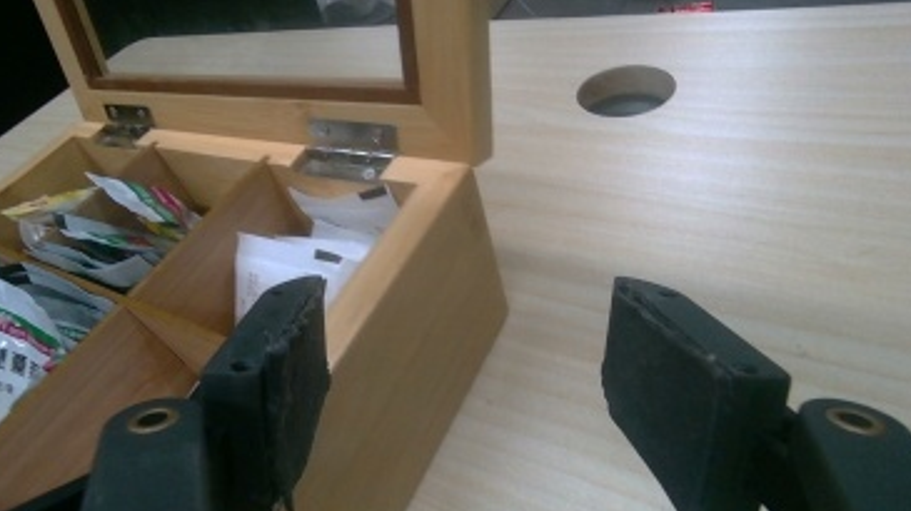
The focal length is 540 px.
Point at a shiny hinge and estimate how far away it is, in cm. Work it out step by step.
Position in the image: (353, 148)
Endpoints: (345, 179), (351, 122)
Size in pixels = √((351 − 345)² + (179 − 122)²) = 57 px
Physical size ≈ 2.0 cm
Distance = focal length × physical size ÷ size in pixels = 540 × 2.0 ÷ 57 = 18.9 cm
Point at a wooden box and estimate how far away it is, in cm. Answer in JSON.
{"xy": [418, 310], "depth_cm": 15.4}
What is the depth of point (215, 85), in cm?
21.1
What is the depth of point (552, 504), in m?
0.17
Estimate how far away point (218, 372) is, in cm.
6.8
